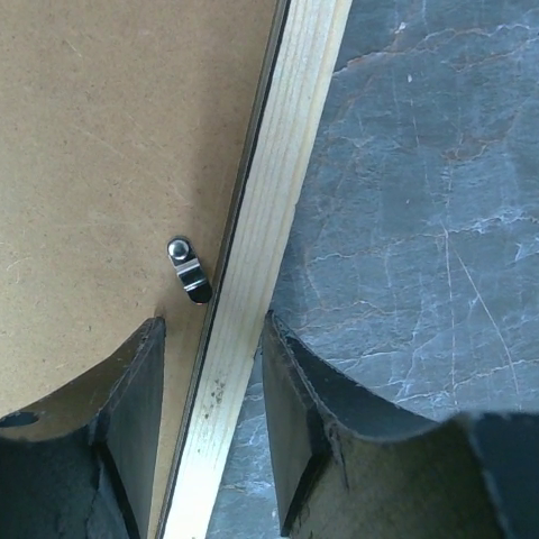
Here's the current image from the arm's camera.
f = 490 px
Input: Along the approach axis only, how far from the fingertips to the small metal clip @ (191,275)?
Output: 1.0 centimeters
